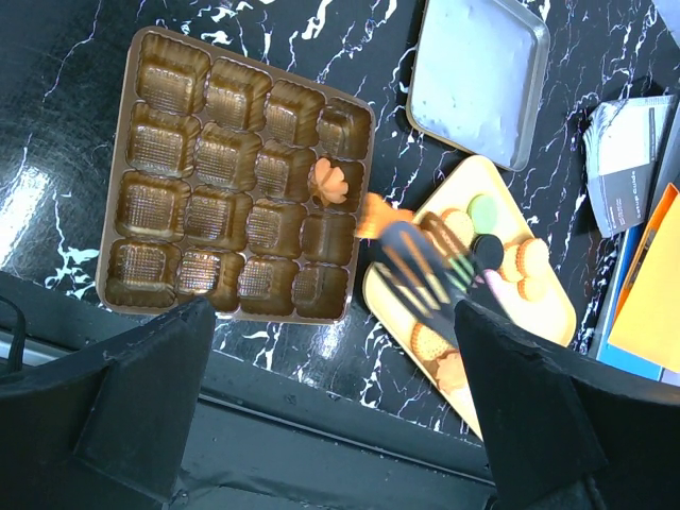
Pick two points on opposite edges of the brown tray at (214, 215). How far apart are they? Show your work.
Real size ≈ 17.8 cm
Edge pixels: (112, 165), (362, 201)
Size in pixels = √((362 - 112)² + (201 - 165)²) = 253 px
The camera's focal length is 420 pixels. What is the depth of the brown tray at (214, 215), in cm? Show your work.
Distance = focal length · real size / size in pixels = 420 · 17.8 / 253 = 29.5 cm
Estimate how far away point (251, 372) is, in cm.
37.9
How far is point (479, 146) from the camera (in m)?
0.47
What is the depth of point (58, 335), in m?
0.30
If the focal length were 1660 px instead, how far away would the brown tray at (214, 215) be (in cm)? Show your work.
Distance = focal length · real size / size in pixels = 1660 · 17.8 / 253 = 116.8 cm
